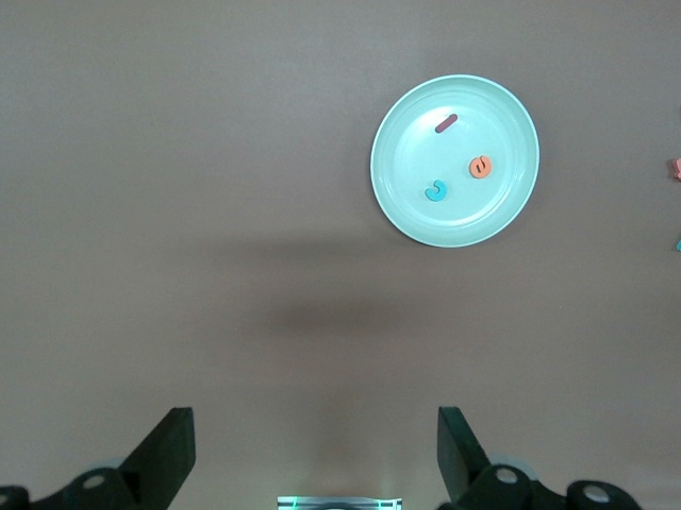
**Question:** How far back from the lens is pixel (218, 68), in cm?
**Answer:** 47.2 centimetres

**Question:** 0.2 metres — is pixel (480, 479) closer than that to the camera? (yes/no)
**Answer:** yes

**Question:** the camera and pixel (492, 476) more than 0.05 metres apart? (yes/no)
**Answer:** yes

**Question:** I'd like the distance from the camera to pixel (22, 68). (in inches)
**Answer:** 18.5 inches

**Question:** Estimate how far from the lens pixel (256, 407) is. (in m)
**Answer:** 0.589 metres

